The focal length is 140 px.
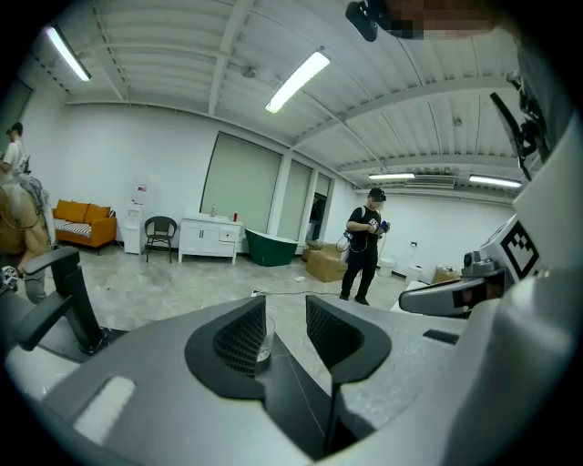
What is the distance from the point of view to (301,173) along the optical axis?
365.5cm

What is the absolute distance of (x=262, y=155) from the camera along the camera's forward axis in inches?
118.15

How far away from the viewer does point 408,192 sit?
3.23 meters

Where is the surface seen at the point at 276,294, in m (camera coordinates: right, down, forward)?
(-0.201, 0.871, 1.787)

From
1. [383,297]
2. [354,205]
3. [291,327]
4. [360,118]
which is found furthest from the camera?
[354,205]

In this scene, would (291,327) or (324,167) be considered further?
(324,167)

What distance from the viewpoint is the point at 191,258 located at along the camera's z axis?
2186 millimetres

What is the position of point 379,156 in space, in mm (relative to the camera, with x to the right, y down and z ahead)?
(2119, -1810, 2738)

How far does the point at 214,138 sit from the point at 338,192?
385.1 cm

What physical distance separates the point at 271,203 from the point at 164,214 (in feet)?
7.70

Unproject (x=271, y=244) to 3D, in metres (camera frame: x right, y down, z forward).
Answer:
(-0.374, 0.257, 2.647)

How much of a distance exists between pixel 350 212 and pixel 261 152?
370.8 cm

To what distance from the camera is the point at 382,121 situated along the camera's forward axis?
5.541 feet

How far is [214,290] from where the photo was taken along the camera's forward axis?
1.52 metres

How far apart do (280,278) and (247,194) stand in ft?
6.46

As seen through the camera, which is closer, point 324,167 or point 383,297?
point 383,297

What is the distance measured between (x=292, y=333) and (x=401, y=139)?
138.62 inches

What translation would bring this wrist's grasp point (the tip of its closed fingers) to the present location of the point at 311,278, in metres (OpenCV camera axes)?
(0.381, 0.864, 2.483)

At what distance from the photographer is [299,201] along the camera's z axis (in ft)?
12.42

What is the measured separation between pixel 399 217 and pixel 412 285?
11.123ft

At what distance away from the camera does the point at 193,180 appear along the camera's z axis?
2.25 meters

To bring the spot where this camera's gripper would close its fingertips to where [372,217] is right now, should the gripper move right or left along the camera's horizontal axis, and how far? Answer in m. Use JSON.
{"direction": "right", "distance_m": 1.021}

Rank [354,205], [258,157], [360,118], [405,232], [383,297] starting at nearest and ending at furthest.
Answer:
[360,118], [383,297], [258,157], [405,232], [354,205]

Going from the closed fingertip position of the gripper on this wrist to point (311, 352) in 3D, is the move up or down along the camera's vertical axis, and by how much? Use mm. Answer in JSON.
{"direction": "down", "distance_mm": 959}

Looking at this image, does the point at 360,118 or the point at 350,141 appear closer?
the point at 360,118

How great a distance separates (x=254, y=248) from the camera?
265.9 cm

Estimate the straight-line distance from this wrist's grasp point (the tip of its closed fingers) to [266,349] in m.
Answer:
0.21
